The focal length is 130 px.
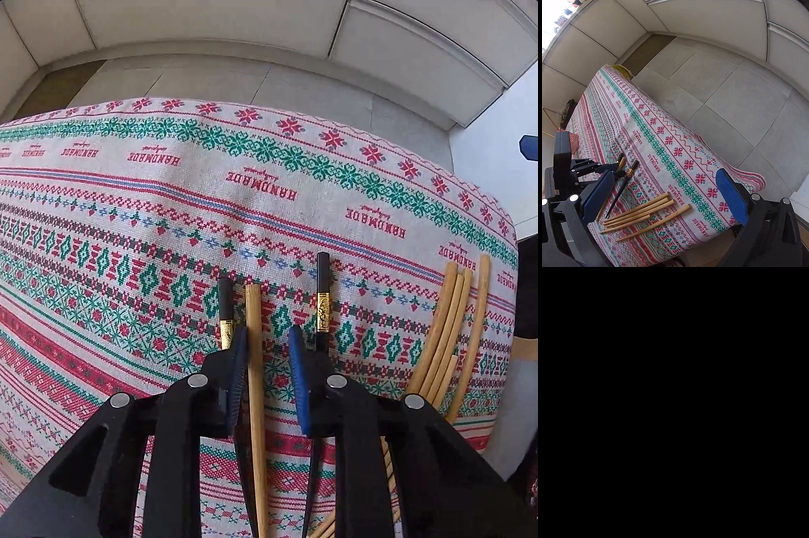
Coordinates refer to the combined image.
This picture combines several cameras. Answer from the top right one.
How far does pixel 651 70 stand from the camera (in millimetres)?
806

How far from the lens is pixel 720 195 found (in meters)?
0.158

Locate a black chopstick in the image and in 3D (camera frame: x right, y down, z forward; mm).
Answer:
(626, 182), at (-102, 104, 237)

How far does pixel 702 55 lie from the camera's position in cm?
64.4

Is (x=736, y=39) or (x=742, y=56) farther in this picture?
(x=742, y=56)

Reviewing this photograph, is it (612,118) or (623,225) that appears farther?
(612,118)

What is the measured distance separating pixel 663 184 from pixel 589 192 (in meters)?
0.151

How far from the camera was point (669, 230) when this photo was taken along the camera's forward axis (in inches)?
6.66

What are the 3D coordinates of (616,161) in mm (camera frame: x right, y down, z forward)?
(-139, 65, 271)

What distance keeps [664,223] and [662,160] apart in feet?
0.380

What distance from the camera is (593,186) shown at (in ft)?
0.230

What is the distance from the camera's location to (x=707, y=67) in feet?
1.989

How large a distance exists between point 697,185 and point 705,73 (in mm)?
595

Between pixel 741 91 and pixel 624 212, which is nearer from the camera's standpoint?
pixel 624 212

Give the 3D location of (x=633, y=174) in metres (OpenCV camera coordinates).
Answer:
(-0.084, 0.083, 0.237)

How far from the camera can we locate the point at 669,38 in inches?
33.31

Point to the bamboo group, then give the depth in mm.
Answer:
(642, 213), 196 mm

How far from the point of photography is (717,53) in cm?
60.2

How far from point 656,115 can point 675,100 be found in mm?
415
